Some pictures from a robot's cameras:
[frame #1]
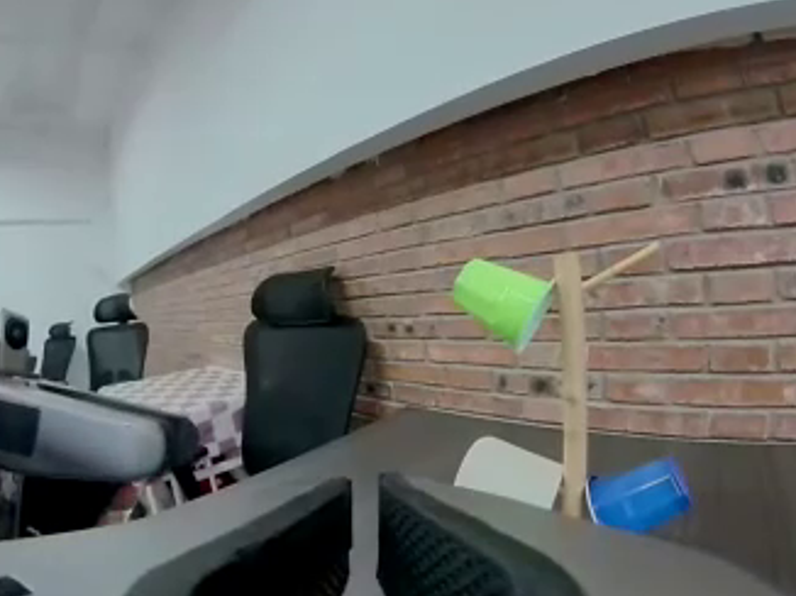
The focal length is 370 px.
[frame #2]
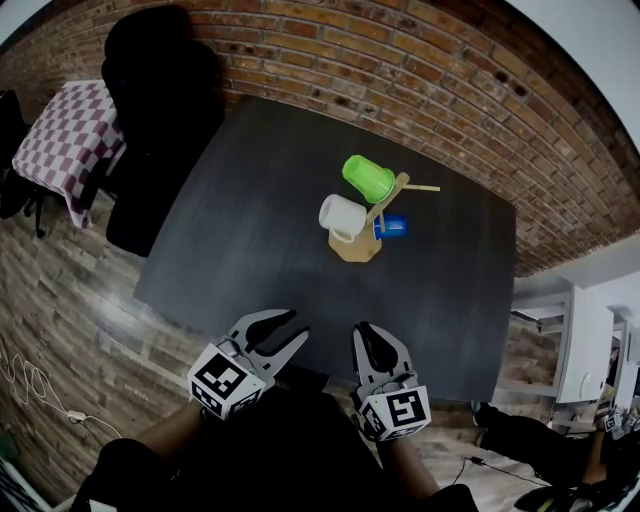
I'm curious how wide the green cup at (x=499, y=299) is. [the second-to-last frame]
5.8 cm

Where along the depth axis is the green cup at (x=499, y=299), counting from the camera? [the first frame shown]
30.8 cm

